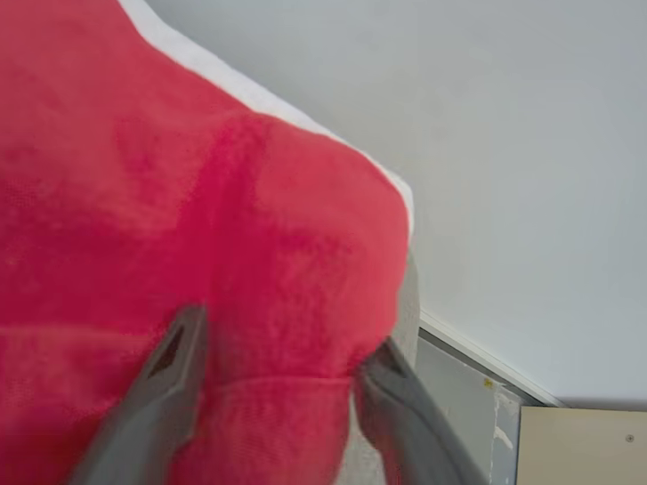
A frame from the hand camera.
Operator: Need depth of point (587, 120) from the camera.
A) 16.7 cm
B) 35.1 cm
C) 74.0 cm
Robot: B)
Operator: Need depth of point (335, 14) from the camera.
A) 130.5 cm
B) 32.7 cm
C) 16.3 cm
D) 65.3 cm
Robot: B)
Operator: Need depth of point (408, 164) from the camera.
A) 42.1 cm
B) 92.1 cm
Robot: A)
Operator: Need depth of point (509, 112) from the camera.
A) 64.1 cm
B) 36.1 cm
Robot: B)
